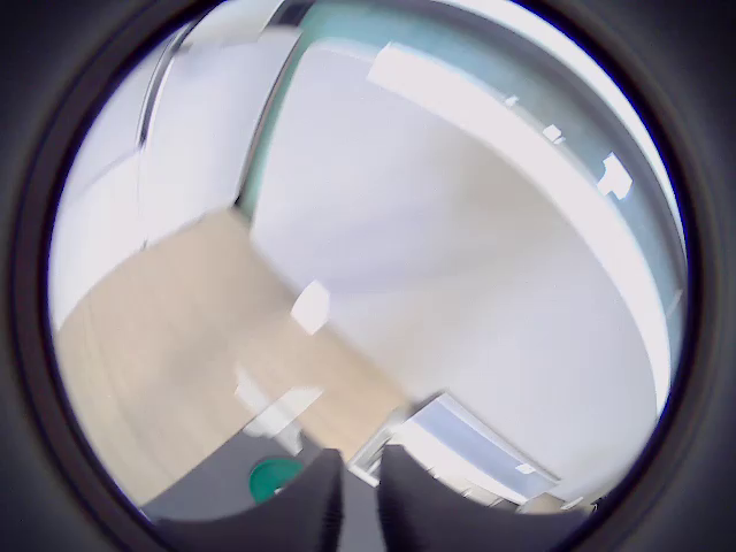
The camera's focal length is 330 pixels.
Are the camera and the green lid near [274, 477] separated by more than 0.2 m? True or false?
true
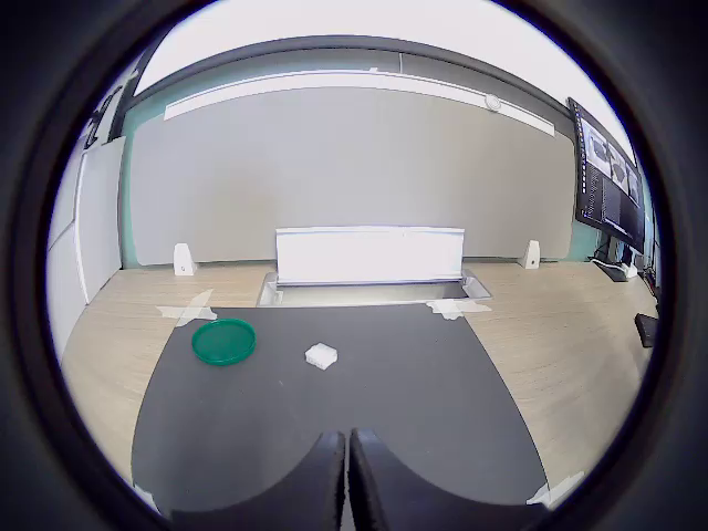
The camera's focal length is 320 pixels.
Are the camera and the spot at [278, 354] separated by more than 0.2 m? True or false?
true
